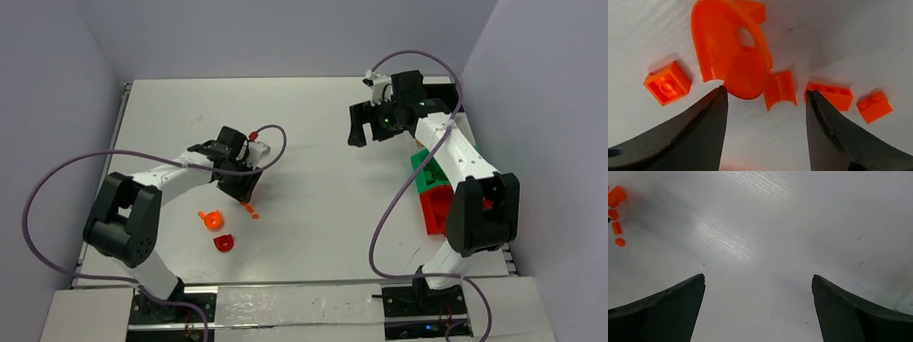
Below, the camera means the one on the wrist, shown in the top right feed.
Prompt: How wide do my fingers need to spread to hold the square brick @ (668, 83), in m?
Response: ~0.019 meters

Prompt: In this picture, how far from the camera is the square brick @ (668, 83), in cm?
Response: ~15.4 centimeters

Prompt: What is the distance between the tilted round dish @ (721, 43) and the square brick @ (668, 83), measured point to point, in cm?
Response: ~3.4 centimeters

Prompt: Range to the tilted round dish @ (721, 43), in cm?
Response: ~14.5 centimeters

